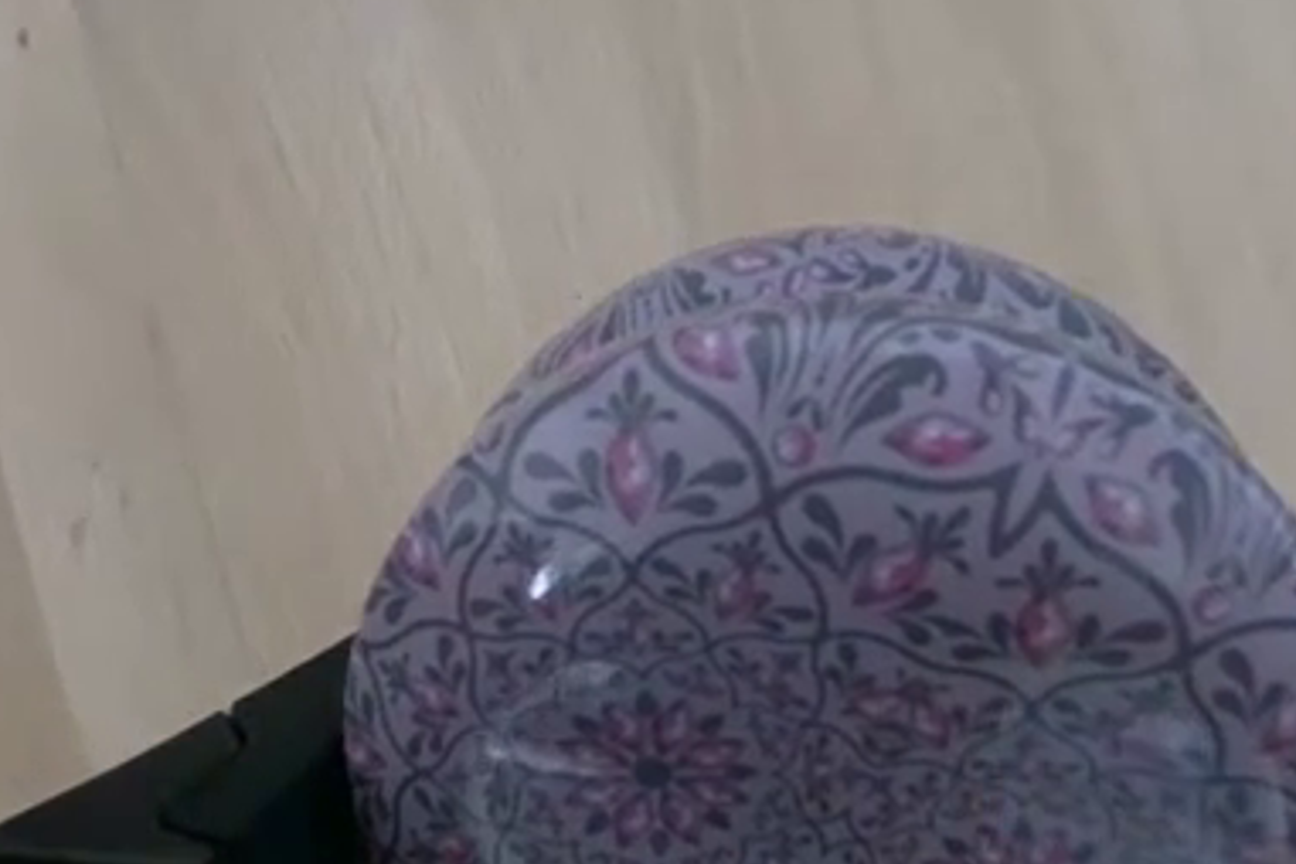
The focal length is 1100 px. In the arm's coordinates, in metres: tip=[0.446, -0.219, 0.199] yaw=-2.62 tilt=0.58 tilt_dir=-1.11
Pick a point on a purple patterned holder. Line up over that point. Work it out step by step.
Purple patterned holder: at (862, 627)
Where the gripper would land: (809, 616)
Gap right in the image: about -0.004 m
Gap up in the image: about -0.003 m
Image right, in the arm's axes = (cos(yaw), sin(yaw)) = (cos(-2.62), sin(-2.62)) = (-0.867, -0.498)
Image up, in the arm's axes = (-sin(yaw), cos(yaw)) = (0.498, -0.867)
Move = gap right * image right + gap up * image up = -0.004 * (-0.867, -0.498) + (-0.003) * (0.498, -0.867) = (0.002, 0.005) m
Goal = tip + move = (0.446, -0.219) + (0.002, 0.005) = (0.448, -0.214) m
Distance to move = sqrt(0.002^2 + 0.005^2) = 0.005 m
Lined up to begin with (within 0.02 m)? 0.005 < 0.02, so yes
